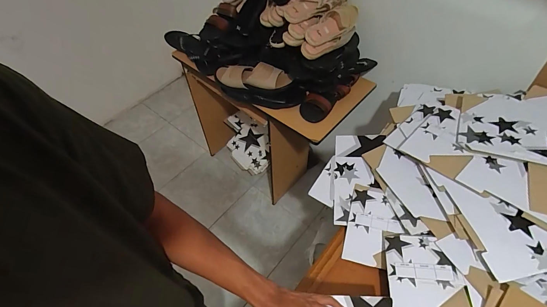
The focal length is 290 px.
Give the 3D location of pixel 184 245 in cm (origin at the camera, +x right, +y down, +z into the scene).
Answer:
(-13.4, 13.9, 43.0)

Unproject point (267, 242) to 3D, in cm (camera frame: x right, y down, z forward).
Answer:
(-3.4, 46.9, 151.1)

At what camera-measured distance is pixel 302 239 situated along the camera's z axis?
151.2 cm

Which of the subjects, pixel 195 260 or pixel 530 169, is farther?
pixel 530 169

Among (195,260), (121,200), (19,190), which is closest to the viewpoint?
(19,190)

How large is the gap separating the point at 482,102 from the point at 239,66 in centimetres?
79.7

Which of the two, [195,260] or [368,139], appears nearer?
[195,260]

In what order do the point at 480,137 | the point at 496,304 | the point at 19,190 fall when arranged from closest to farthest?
1. the point at 19,190
2. the point at 496,304
3. the point at 480,137

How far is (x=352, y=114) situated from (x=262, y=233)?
2.559 ft

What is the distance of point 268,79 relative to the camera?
103.5 cm

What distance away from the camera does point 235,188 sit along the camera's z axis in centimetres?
170.5

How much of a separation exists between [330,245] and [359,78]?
2.387 feet

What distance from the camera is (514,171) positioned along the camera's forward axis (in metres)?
0.645

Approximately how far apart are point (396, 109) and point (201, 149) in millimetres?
1352

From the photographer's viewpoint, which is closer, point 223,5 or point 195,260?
point 195,260

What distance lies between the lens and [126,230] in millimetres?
321

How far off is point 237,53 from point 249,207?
33.82 inches

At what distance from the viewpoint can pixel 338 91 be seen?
1072mm

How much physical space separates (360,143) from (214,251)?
0.569 metres

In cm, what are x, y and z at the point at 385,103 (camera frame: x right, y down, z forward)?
(48.7, -21.6, 124.4)

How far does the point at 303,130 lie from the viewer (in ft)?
3.503

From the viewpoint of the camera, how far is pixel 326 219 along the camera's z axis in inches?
61.81

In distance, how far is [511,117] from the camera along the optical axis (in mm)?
729
